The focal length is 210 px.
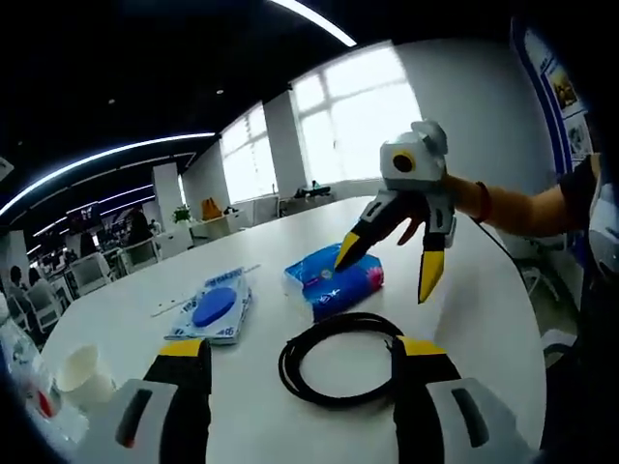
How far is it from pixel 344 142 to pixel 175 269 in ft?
8.133

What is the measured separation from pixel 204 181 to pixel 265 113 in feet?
9.174

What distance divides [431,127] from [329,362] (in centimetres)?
27.5

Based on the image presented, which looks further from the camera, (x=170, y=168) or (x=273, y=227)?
(x=170, y=168)

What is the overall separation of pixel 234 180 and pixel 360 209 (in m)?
3.746

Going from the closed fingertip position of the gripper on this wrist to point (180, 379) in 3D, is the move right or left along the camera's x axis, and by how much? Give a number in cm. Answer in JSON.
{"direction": "left", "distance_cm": 4.8}

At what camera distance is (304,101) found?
8.457 ft

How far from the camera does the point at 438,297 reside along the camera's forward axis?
23.8 cm

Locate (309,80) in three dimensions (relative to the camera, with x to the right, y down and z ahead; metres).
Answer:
(0.045, -2.516, 2.394)

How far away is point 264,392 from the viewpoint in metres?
0.155

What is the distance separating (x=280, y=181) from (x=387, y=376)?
3314mm

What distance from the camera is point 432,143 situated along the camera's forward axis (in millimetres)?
173

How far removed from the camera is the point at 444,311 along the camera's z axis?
207 mm

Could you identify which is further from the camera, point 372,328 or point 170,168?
point 170,168

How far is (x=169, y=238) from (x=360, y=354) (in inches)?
124.49

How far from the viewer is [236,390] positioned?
15.9 centimetres

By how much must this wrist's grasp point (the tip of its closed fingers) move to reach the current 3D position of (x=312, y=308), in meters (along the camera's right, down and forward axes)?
(0.011, 0.027, 0.123)

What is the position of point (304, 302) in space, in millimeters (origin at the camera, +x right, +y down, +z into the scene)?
(-3, 73, 262)

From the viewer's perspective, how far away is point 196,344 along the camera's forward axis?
83 mm

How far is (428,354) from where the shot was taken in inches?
3.00

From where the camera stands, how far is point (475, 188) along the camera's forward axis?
0.692ft

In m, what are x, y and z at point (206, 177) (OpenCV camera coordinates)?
(-2.612, -1.800, 4.756)

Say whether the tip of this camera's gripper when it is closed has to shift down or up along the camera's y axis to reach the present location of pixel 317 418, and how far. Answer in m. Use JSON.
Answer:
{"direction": "down", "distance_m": 0.088}

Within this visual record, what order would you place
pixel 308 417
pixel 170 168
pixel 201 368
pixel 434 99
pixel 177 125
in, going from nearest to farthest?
pixel 201 368 → pixel 308 417 → pixel 434 99 → pixel 177 125 → pixel 170 168

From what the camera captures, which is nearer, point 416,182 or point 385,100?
point 416,182

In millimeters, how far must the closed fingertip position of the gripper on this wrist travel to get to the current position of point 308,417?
89

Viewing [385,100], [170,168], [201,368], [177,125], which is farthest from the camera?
[170,168]
